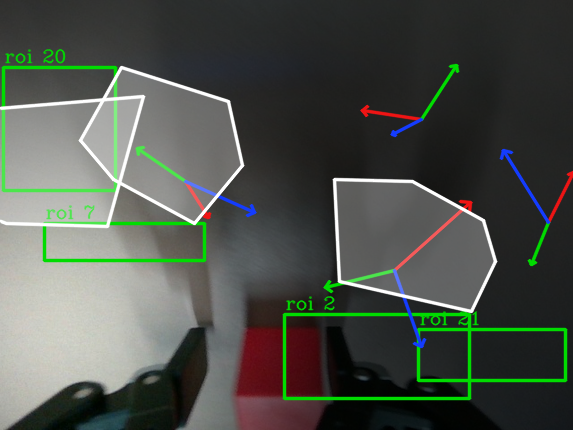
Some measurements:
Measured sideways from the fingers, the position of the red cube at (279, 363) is 0.7cm to the right.
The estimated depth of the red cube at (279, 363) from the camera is 13.9cm.
